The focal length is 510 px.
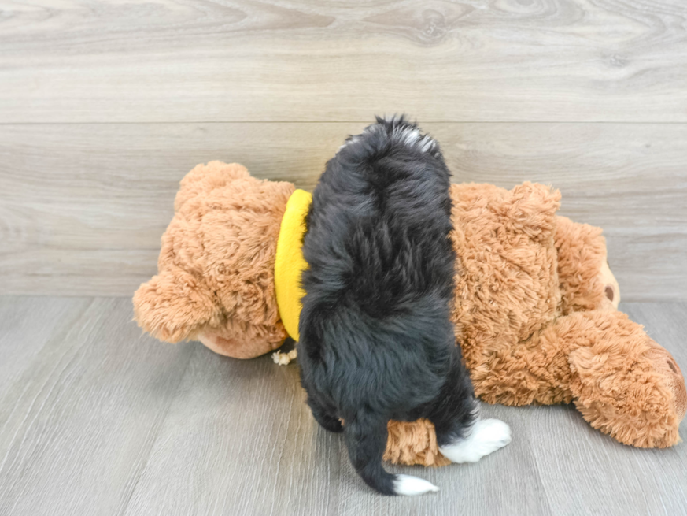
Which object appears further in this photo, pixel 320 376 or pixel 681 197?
pixel 681 197

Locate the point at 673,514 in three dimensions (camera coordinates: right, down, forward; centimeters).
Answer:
(36, 28, 55)

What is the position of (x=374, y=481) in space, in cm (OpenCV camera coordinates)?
(3, 25, 56)

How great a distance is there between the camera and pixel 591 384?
63cm

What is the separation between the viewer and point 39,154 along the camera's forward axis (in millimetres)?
838

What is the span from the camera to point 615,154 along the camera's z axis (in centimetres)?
77

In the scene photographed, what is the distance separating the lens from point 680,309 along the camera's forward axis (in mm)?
861

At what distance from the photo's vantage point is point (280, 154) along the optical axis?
0.80 meters

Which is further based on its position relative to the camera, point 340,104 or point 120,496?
point 340,104

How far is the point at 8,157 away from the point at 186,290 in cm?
46

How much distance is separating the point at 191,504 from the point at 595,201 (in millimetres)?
727

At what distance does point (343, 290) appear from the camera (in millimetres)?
528

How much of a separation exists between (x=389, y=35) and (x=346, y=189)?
30cm

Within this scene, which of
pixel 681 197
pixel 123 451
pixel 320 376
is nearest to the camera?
pixel 320 376

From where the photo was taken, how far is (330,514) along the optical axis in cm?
57

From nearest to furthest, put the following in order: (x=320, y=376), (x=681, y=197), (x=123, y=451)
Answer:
(x=320, y=376)
(x=123, y=451)
(x=681, y=197)

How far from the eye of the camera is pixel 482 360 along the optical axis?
2.18ft

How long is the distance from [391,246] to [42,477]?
521 mm

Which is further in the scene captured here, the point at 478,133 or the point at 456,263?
the point at 478,133

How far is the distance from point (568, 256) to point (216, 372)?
0.55 meters

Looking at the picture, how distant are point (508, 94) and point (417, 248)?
14.1 inches

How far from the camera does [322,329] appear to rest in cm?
53

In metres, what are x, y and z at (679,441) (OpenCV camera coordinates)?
(0.42, 0.23, 0.62)
